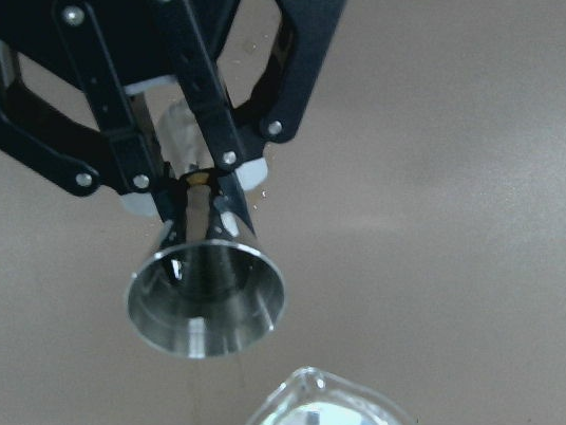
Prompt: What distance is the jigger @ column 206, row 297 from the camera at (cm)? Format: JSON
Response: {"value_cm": 16.5}

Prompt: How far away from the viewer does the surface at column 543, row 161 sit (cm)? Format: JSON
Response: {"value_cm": 34.7}

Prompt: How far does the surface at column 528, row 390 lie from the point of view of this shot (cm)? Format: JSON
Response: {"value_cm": 39.7}

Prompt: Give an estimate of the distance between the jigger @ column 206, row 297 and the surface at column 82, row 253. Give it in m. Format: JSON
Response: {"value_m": 0.212}

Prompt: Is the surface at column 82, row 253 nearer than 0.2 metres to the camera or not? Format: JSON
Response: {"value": false}

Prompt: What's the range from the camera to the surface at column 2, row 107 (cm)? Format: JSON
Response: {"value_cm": 13.3}

